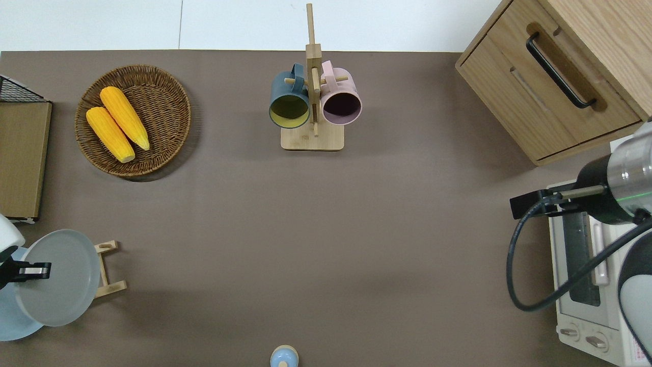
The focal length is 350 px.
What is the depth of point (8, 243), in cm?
49.0
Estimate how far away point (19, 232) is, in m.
0.50
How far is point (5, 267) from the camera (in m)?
0.53
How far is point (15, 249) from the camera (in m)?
0.50
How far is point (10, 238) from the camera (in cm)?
49.2
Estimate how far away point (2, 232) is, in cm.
49.1
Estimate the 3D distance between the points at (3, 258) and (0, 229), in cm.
4.2
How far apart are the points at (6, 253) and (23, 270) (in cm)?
9.6
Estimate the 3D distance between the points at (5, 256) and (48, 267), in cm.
10.5
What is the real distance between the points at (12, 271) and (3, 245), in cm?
8.5
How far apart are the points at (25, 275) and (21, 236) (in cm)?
10.7
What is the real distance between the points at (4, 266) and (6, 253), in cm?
5.5
